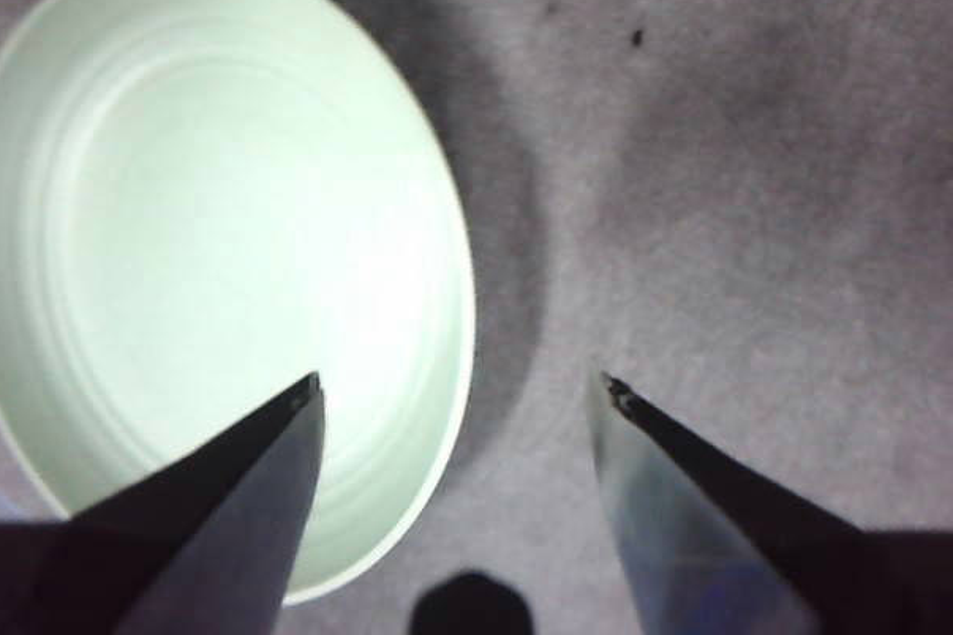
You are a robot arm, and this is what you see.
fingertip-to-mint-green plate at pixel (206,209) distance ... 5.5 in.
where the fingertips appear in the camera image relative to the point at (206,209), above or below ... Below.
